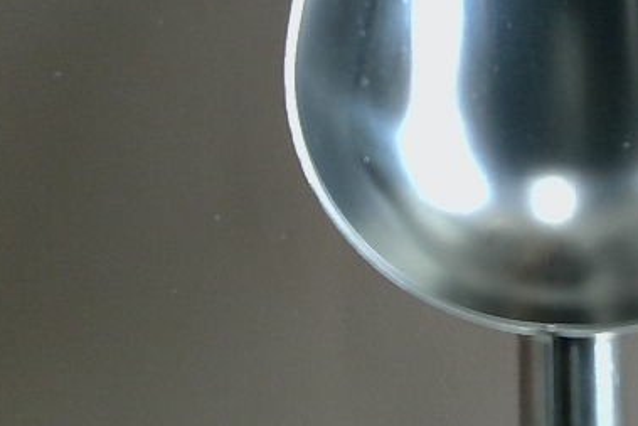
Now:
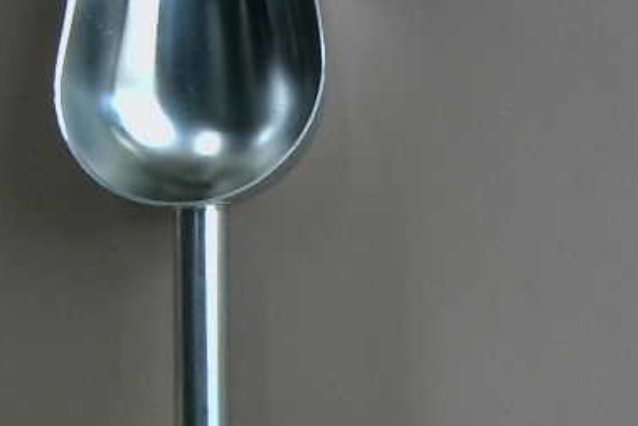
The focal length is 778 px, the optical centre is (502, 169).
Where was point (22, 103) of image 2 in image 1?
[190, 159]
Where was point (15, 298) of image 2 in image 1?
out of view
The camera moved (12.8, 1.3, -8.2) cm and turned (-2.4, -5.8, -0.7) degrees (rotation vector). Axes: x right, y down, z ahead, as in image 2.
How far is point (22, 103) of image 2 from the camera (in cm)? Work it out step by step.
Match in image 1: (190, 159)
Lens distortion: small
With the camera's turn undone = (190, 159) rotated by (2.4, 5.8, 0.7) degrees = (278, 124)
Parallax in x = 278 - 22 = 256 px
Pixels from centre = 278 - 502 = -224 px
Depth = (focal length * move right - pixels from centre * move ahead) / parallax = (778 * 12.8 - (-224) * (-8.2)) / 256 = (9958.4 - 1836.8) / 256 = 8121.6 / 256 = 31.7 cm
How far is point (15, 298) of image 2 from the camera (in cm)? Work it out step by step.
Match in image 1: out of view, so can't triangulate
Estimated depth ~ 32.1 cm
